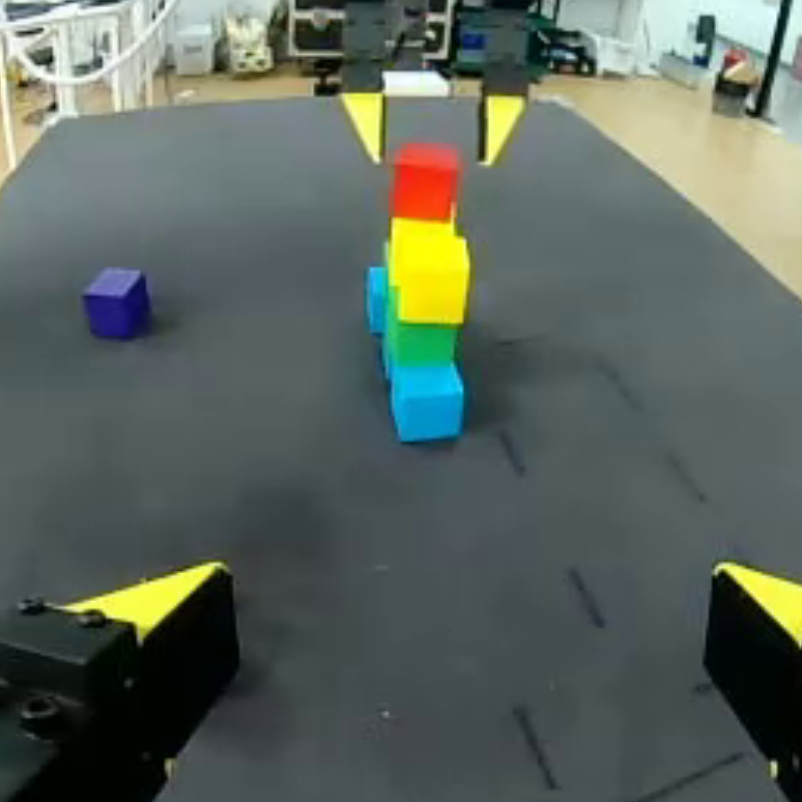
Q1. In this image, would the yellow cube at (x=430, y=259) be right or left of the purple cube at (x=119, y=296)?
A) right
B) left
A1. A) right

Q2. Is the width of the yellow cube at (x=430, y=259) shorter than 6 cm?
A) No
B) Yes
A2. B) Yes

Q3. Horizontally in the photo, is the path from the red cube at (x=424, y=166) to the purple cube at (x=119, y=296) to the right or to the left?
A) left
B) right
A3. A) left

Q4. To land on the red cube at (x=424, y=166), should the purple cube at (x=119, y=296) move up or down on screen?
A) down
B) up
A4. B) up

